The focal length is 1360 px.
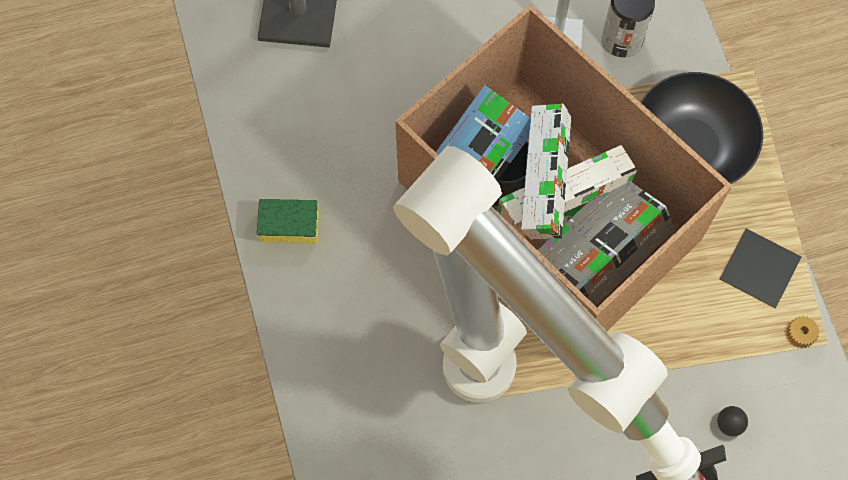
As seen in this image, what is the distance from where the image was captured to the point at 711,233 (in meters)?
2.026

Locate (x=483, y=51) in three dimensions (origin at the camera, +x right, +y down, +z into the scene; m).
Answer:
(0.082, -0.261, 1.885)

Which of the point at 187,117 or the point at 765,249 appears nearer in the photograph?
the point at 765,249

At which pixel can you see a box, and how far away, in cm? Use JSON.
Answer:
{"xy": [490, 132], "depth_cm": 187.7}

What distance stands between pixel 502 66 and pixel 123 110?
1.130 metres

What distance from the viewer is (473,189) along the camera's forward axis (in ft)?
4.665

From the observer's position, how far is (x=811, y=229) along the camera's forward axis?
2.758 meters

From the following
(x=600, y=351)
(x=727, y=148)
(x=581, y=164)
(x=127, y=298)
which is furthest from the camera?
(x=127, y=298)

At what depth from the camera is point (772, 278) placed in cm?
199.9

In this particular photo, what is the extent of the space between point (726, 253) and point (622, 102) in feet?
0.996

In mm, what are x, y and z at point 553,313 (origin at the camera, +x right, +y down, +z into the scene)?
(142, 81, 1495)

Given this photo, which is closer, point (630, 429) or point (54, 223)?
point (630, 429)

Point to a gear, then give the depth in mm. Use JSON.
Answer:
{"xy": [804, 326], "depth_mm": 1959}

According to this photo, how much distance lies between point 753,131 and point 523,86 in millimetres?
354

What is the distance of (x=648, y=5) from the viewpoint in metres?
2.019

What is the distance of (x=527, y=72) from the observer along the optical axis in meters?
2.068

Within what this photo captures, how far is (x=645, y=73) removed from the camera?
6.946 feet

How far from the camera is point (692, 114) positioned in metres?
2.086

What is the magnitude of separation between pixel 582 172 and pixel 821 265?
1.009 metres
